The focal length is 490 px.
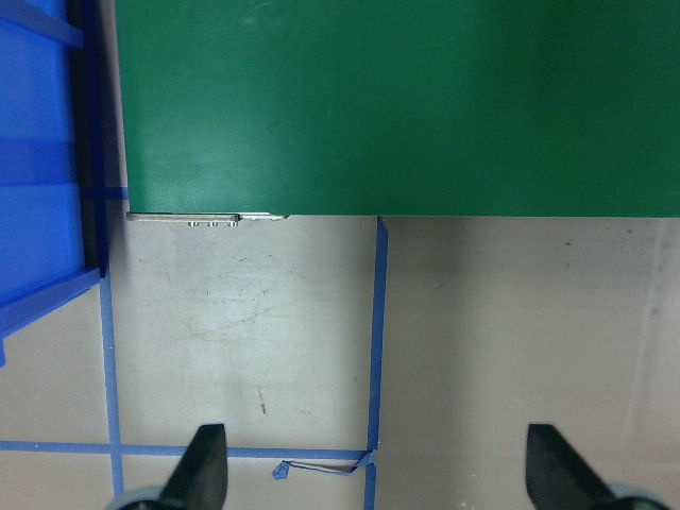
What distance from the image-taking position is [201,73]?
330 millimetres

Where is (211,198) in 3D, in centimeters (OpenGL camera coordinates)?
(-9.2, 4.1, -34.6)

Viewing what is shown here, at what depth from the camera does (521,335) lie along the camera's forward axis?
0.442 m

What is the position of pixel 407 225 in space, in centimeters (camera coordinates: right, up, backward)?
(5.5, 2.7, -42.2)

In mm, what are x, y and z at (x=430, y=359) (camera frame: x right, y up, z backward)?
(80, -93, -446)

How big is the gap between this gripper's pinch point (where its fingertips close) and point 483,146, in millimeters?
240

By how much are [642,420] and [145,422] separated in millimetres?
464

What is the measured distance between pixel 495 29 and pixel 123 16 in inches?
9.64

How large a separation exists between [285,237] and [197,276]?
0.085 m

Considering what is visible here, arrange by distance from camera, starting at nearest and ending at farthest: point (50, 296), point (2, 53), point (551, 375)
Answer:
point (2, 53) < point (50, 296) < point (551, 375)

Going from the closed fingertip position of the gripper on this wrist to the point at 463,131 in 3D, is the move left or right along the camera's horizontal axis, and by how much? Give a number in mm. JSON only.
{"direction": "right", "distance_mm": 71}

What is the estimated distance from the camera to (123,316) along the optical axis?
436mm

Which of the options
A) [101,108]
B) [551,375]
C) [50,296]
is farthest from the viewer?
[551,375]

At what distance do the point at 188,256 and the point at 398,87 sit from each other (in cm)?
22.6

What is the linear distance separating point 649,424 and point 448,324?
21.7 cm

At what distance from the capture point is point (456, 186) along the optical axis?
34.4 cm

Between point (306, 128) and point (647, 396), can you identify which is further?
point (647, 396)

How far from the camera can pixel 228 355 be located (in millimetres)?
444

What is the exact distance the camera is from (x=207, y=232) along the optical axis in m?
0.423

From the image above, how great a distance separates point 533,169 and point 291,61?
0.182 metres

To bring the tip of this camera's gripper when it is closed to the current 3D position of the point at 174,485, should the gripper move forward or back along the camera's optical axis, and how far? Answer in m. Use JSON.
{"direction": "back", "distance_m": 0.048}

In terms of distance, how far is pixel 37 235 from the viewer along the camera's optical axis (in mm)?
352

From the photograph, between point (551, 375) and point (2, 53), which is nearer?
point (2, 53)

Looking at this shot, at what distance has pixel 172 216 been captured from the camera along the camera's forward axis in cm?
34.8

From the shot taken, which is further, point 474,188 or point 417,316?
point 417,316

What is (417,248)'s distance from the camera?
426mm

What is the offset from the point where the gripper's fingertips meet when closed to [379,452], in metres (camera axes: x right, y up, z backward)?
(0.022, -0.126, -0.304)
